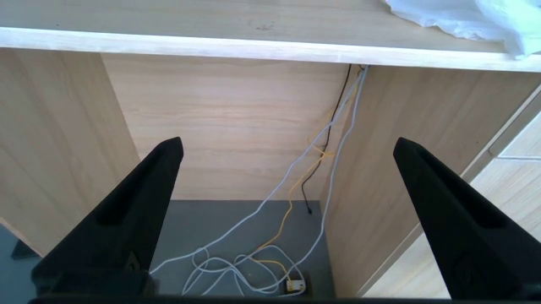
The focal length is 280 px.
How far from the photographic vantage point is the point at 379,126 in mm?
743

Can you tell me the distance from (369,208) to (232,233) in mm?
616

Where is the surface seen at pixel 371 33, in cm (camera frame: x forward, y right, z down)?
(28.2, 9.9, -12.4)

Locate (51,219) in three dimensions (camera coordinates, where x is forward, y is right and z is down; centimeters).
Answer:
(61.8, -47.6, 13.1)

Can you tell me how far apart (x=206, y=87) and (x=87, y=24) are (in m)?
0.639

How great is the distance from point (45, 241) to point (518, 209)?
2.970ft

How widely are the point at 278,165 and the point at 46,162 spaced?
29.09 inches

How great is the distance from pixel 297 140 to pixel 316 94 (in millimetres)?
205

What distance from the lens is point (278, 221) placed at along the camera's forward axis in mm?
1237

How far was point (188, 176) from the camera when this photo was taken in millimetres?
1181

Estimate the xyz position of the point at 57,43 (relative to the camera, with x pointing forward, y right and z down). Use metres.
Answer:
(0.236, -0.178, -0.096)

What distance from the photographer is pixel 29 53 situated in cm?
55.2

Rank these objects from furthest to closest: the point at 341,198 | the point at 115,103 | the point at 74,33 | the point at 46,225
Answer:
the point at 341,198 → the point at 115,103 → the point at 46,225 → the point at 74,33

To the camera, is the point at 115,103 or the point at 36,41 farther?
the point at 115,103

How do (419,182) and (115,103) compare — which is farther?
(115,103)

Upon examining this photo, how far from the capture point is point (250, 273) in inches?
43.30

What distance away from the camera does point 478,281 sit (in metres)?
0.081

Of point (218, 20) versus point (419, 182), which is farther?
point (218, 20)

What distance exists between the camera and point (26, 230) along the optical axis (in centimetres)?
55.5

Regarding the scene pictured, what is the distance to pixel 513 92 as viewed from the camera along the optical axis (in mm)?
377

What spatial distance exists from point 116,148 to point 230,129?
1.202 ft

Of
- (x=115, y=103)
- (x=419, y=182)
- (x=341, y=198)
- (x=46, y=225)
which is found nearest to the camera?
(x=419, y=182)

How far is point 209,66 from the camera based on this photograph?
0.828 m
